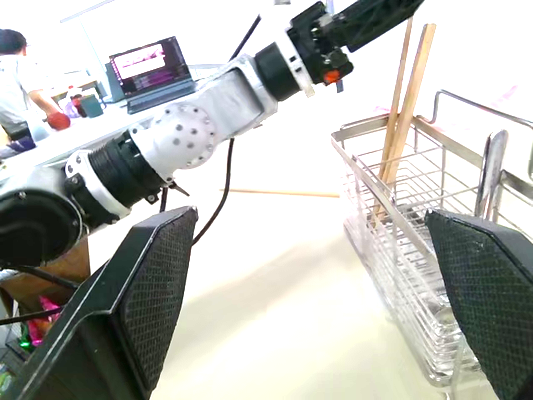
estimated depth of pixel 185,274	0.090 m
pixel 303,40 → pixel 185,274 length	0.218 m
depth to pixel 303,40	0.248 m
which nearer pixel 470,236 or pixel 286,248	pixel 470,236
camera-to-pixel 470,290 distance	0.080 m
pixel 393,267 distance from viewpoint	0.268 m
